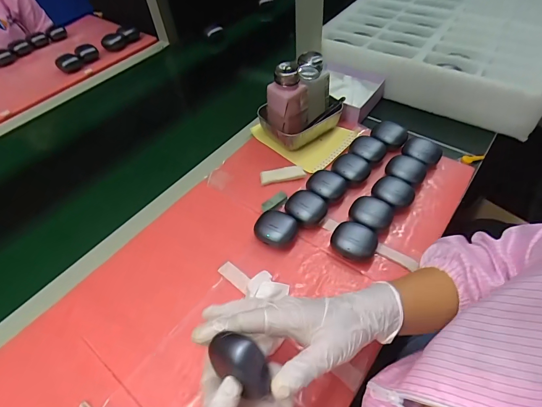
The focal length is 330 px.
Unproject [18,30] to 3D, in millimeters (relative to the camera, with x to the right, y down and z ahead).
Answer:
(-789, -540, 1028)

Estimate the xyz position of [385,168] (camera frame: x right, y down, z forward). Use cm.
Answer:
(17.9, -5.5, 51.3)

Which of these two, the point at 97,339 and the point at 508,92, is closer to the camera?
the point at 97,339

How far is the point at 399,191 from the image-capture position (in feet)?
1.53

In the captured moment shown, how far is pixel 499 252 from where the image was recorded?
1.121 ft

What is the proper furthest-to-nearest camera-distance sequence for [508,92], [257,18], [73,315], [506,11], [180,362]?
[257,18]
[506,11]
[508,92]
[73,315]
[180,362]

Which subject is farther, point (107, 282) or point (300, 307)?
point (107, 282)

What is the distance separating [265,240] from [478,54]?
1.689 feet

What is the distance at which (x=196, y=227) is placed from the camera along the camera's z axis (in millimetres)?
485

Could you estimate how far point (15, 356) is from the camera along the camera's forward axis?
372 millimetres

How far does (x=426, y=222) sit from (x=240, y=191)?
27.8 cm

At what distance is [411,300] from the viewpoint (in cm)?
32.6

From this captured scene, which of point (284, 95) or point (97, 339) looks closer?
point (97, 339)

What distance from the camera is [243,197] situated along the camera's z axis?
0.51m

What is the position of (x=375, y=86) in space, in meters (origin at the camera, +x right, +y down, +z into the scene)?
(0.202, -0.226, 0.636)

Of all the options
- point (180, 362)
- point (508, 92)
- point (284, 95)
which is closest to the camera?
point (180, 362)

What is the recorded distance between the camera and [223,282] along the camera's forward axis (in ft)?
1.39

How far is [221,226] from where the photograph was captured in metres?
0.49

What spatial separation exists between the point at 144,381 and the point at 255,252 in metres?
0.19

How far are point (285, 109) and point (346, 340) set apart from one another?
1.158ft

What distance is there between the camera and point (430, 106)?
1.984 ft

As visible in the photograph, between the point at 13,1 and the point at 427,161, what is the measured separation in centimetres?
126.3

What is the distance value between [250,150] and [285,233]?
0.658ft
